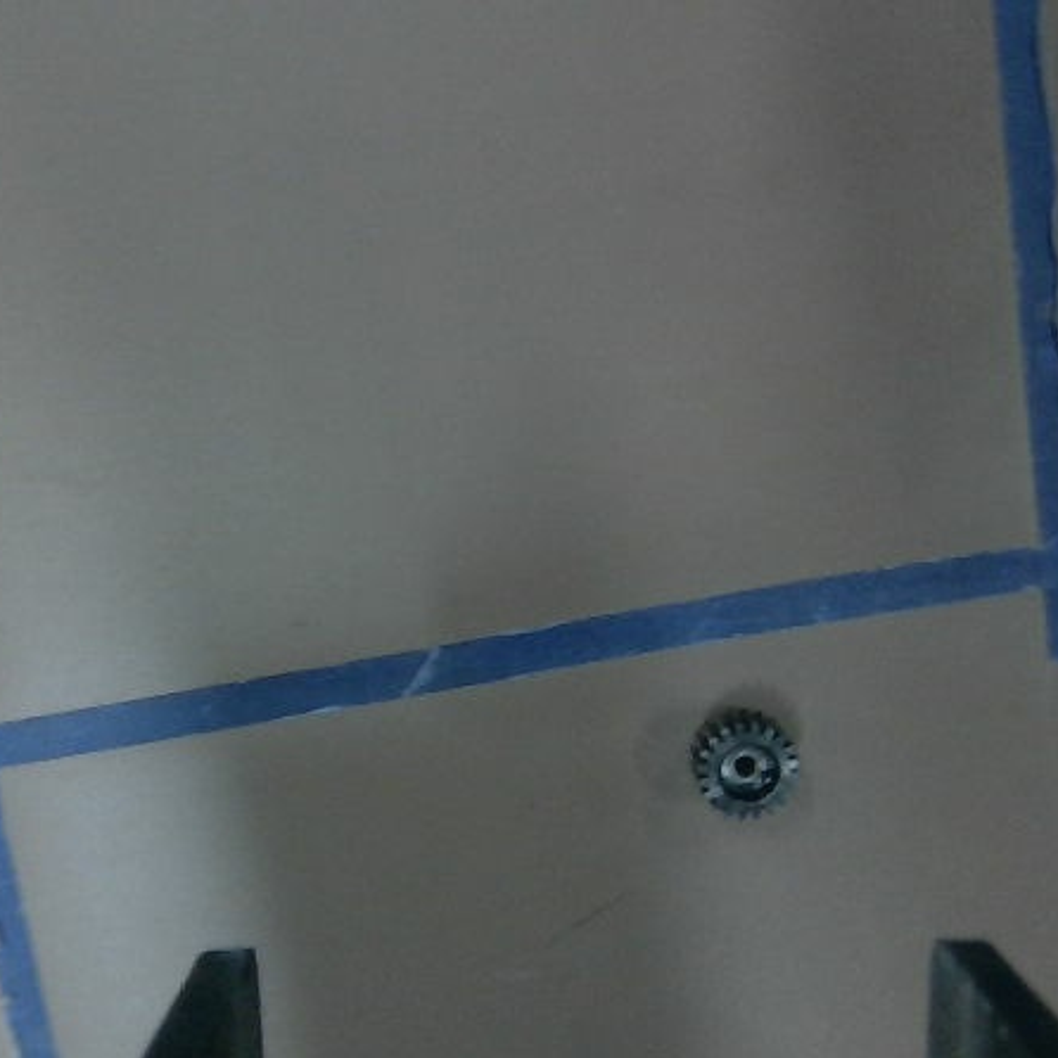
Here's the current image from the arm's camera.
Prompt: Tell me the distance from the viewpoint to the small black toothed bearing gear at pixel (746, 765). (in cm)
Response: Approximately 24.2 cm.

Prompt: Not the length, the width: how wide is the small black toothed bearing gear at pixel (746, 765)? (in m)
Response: It's about 0.025 m across.

